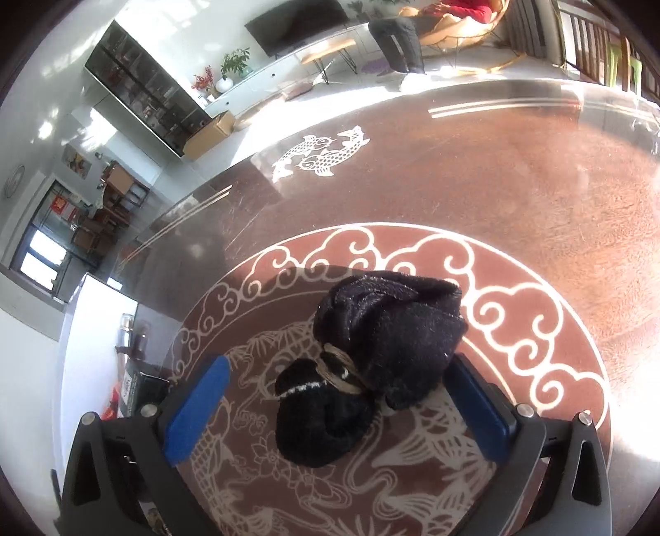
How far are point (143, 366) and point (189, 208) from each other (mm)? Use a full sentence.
The vector from point (143, 366) to point (189, 208) has a length of 260 millimetres.
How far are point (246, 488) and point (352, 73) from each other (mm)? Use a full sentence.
The vector from point (246, 488) to point (352, 73) has a length of 2501 millimetres.
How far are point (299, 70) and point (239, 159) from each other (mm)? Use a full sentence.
The vector from point (299, 70) to point (239, 159) has a length of 1150 millimetres.
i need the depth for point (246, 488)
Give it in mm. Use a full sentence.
From the viewpoint of this photo, point (246, 488) is 120 millimetres away.
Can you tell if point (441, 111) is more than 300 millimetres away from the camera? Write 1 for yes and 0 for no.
0
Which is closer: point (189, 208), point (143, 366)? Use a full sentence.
For point (189, 208) versus point (143, 366), closer to the camera is point (143, 366).
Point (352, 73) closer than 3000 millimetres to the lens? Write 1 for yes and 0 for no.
1
